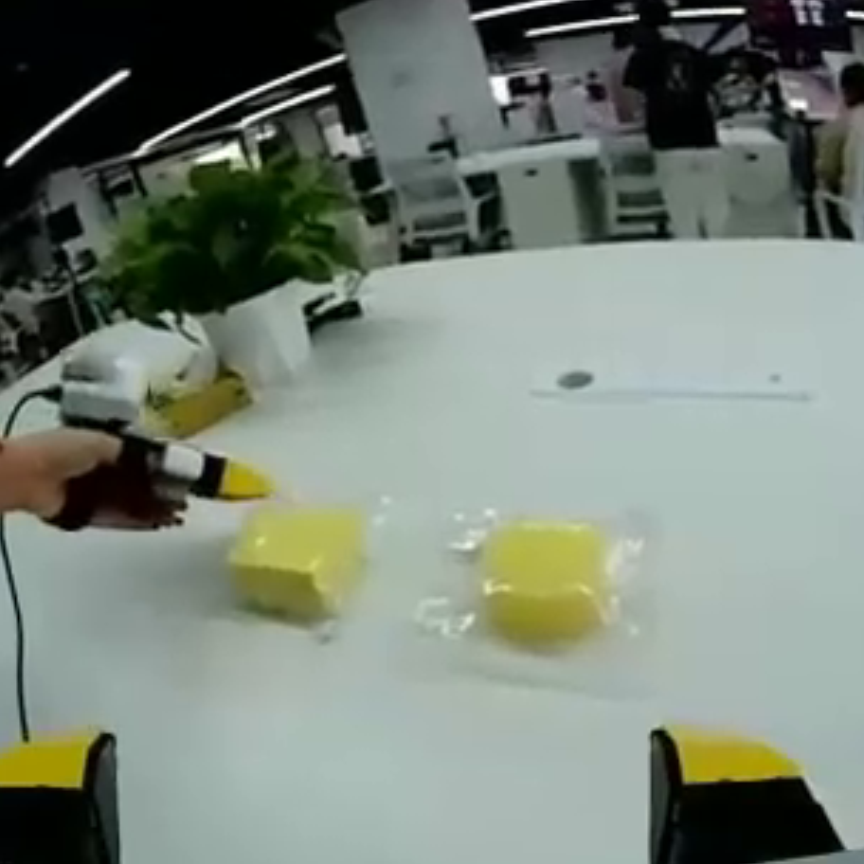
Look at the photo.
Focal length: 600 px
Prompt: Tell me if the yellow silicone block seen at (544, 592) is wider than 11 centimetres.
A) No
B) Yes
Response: A

